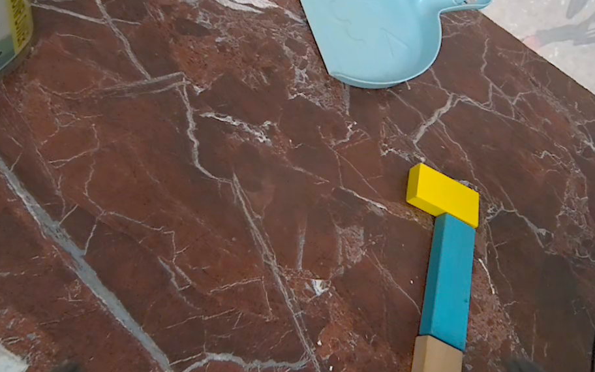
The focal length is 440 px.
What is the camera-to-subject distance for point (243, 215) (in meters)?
0.30

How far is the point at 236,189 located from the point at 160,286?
0.249ft

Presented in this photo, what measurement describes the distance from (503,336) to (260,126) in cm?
24.3

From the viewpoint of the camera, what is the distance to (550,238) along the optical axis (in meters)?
0.42

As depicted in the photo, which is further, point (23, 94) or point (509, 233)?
point (509, 233)

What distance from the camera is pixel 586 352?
38.9cm

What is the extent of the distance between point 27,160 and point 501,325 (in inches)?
14.00

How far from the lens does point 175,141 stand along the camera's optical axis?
11.67 inches

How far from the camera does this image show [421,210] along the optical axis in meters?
0.37

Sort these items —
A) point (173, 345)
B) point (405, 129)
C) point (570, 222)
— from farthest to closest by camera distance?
point (570, 222), point (405, 129), point (173, 345)

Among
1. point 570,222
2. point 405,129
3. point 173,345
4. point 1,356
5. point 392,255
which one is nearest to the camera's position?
point 1,356

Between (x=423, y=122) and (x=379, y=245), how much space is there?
0.13 meters

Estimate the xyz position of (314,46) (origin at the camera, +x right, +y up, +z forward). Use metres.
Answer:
(0.014, 0.116, 0.375)

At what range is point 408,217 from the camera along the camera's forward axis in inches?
14.09

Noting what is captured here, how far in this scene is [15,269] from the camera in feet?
0.78

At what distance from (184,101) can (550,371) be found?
0.34m

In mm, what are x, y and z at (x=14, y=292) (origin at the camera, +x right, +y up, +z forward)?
(-149, -51, 236)

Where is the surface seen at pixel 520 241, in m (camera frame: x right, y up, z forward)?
(0.197, -0.044, 0.400)

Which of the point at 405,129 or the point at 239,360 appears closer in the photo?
the point at 239,360

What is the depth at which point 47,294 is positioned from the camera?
0.24m

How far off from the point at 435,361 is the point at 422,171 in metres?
0.13

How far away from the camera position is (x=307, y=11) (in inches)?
14.98

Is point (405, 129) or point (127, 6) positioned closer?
point (127, 6)
